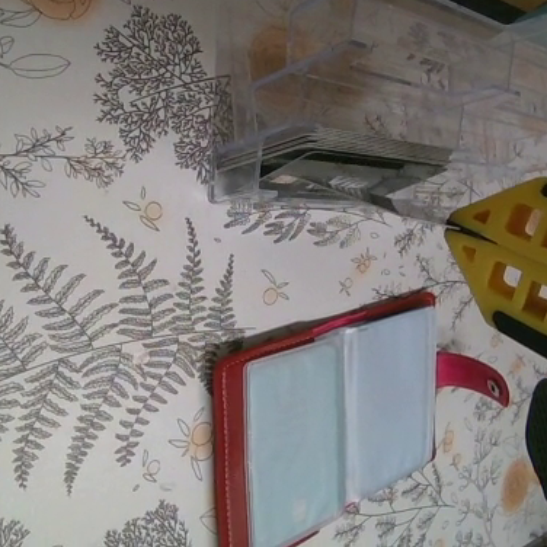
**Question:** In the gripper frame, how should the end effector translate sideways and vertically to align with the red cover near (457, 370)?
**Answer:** To center the red cover near (457, 370) on the tool axis, the gripper moves 12.8 cm to the right and 16.9 cm down.

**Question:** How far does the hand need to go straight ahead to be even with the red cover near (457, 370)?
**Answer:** Looks like 19.2 cm.

